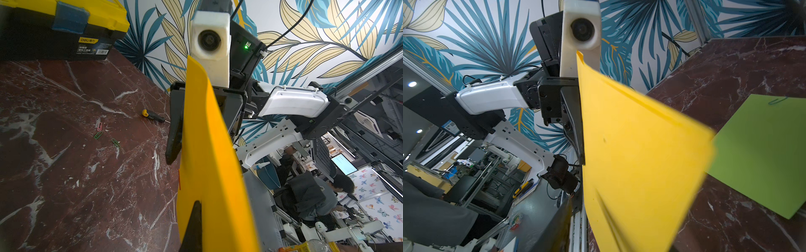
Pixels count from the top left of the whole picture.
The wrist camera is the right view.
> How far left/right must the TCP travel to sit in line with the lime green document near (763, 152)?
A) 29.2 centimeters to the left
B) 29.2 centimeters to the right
B) 29.2 centimeters to the right
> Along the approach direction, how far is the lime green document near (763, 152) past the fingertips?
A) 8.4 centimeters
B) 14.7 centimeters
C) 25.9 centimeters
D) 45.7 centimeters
B) 14.7 centimeters
